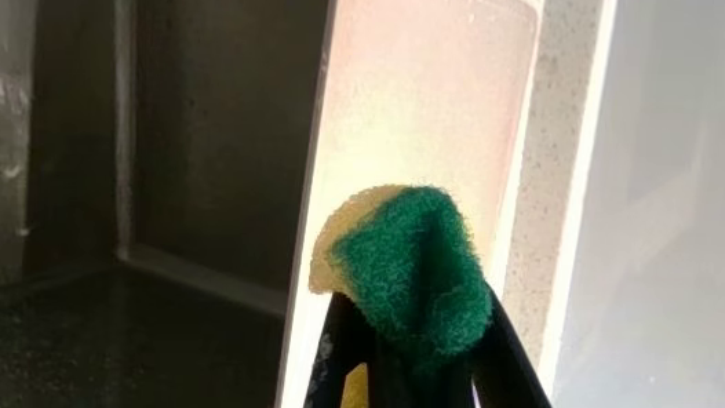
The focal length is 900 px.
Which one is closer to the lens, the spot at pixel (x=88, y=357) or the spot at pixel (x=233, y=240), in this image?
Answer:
The spot at pixel (x=88, y=357)
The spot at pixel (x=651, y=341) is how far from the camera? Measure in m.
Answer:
0.653 meters
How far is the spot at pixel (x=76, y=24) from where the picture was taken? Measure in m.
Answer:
0.566 meters
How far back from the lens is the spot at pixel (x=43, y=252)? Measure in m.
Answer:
0.554 meters
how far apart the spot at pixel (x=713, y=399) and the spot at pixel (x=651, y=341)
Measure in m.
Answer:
0.059 meters
